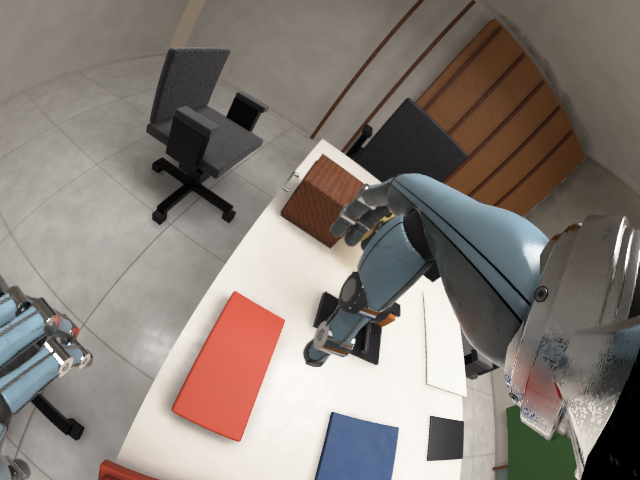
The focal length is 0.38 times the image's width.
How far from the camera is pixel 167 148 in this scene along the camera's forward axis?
975mm

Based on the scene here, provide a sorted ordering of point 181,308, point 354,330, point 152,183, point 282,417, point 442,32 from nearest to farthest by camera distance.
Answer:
1. point 354,330
2. point 282,417
3. point 181,308
4. point 152,183
5. point 442,32

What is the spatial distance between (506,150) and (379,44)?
218.7 centimetres

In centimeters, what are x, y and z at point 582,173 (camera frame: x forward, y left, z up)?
(212.5, -424.9, 107.6)

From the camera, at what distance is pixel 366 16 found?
2.057 meters

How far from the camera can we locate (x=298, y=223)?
770mm

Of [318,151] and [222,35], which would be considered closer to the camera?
[318,151]

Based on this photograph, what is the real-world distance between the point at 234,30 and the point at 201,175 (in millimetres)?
2876

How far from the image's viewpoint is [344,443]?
0.408 meters

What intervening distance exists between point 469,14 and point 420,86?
1.330m

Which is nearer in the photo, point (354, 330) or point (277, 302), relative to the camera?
point (354, 330)

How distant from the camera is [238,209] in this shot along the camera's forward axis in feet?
5.570

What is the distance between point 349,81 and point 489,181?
2387 mm

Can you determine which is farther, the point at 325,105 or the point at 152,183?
the point at 325,105

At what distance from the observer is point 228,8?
7.079ft

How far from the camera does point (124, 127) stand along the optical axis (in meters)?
1.445

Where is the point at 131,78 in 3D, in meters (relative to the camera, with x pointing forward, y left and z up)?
(1.841, 2.307, 1.977)

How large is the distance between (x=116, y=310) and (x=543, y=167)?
15.581 feet

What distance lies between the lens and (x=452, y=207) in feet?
0.265

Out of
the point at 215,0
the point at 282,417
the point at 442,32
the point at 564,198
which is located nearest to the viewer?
the point at 282,417

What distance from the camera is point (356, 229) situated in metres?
0.243

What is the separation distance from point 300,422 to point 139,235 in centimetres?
130.0

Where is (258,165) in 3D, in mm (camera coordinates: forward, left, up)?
(2157, 580, 702)
